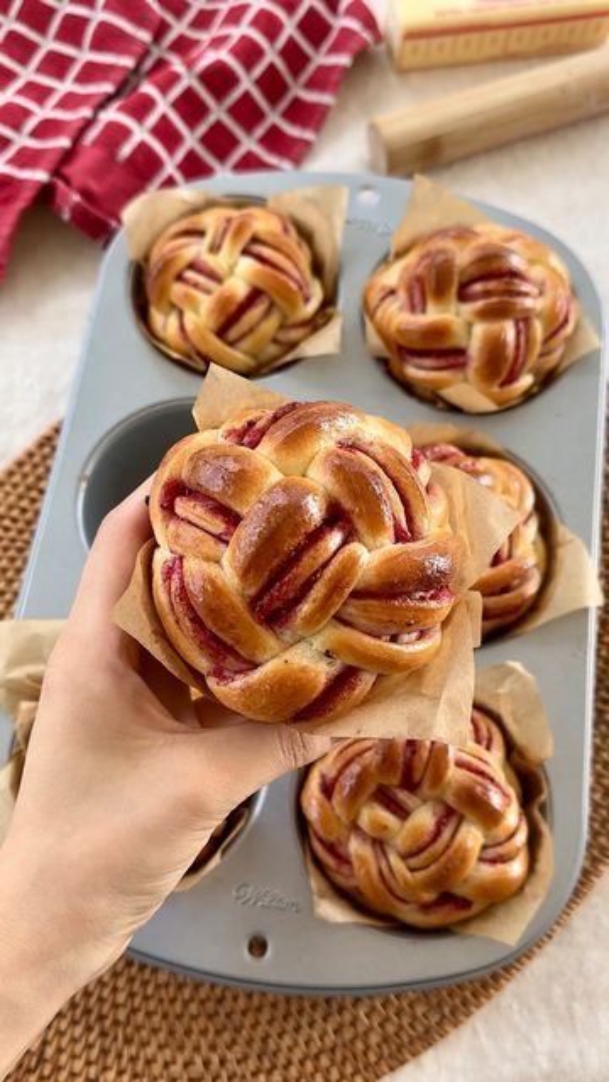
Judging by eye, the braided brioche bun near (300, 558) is 475mm from the camera.
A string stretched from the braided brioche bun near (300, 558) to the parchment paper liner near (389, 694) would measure 60mm.
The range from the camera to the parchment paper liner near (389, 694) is 509mm.
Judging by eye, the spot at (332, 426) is 493mm from the camera.
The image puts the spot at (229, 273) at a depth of 702mm.
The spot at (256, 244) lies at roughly 704mm from the camera.
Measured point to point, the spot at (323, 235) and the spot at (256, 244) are 39mm apart.
